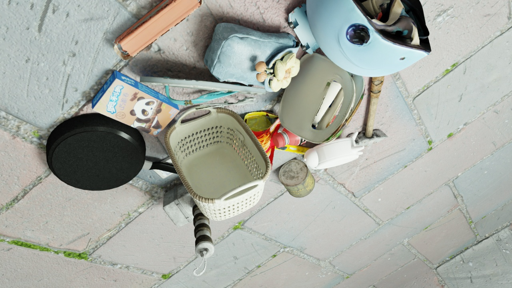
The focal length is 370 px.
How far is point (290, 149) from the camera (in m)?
1.024
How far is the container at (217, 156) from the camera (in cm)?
80.7
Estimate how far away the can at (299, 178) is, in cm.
108.0
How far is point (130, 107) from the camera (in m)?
0.741
